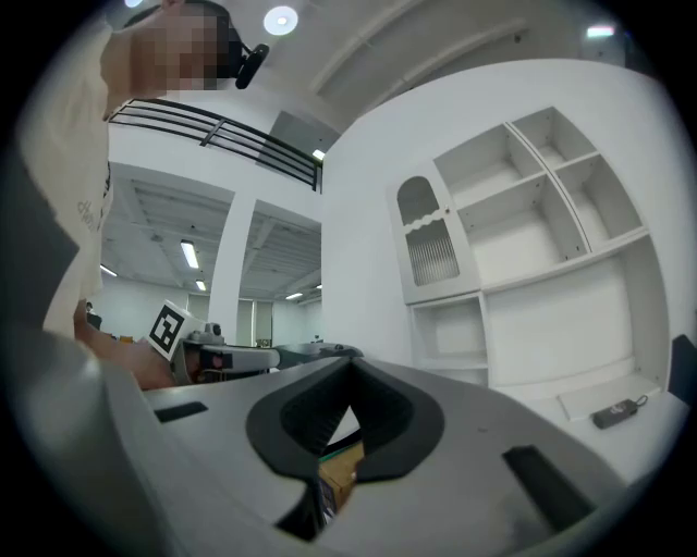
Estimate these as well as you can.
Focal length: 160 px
Can you tell how far the surface at (276, 258) is from the camera? The distance between the lens and the surface at (276, 258) is 3.30 meters.
Report the depth value at the surface at (298, 291). The surface at (298, 291) has a depth from the camera of 5.48 meters.
Which sits further from the lens, the surface at (444, 140) or the surface at (460, 238)? Comparing the surface at (444, 140) and the surface at (460, 238), the more distant object is the surface at (444, 140).
What distance is the surface at (244, 141) from the camera at? In camera coordinates, the surface at (244, 141) has a depth of 1.63 meters.
If you measured from the camera, would the surface at (387, 132) or the surface at (438, 336) be closer? From the camera's viewpoint, the closer of the surface at (387, 132) and the surface at (438, 336) is the surface at (438, 336).
Estimate the distance that separates the surface at (276, 258) and the surface at (244, 141). Taking depth into account, the surface at (276, 258) and the surface at (244, 141) are 2.23 meters apart.
